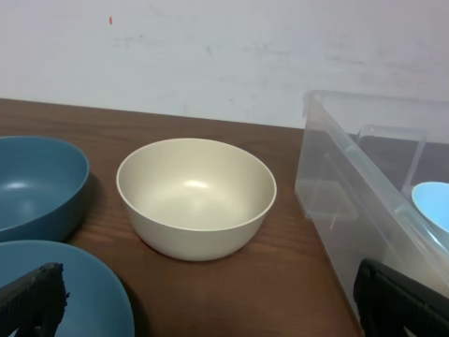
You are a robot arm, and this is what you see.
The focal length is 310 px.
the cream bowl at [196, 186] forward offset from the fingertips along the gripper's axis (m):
0.269
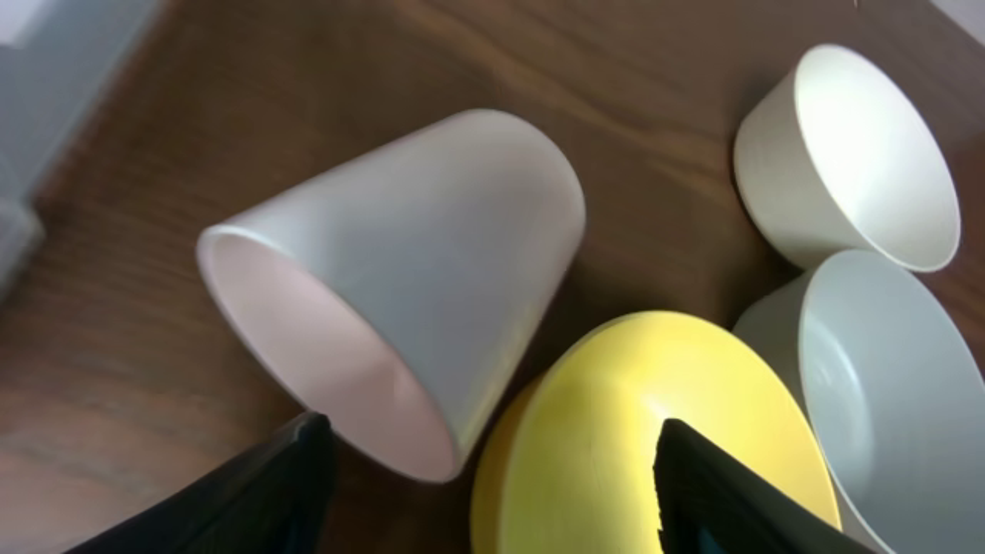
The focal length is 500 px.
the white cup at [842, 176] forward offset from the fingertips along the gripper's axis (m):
0.218
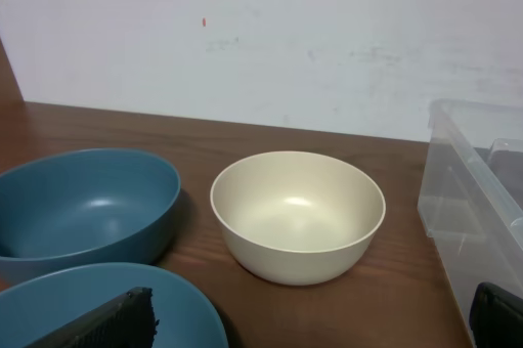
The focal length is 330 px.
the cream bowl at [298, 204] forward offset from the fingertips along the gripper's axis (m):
0.269
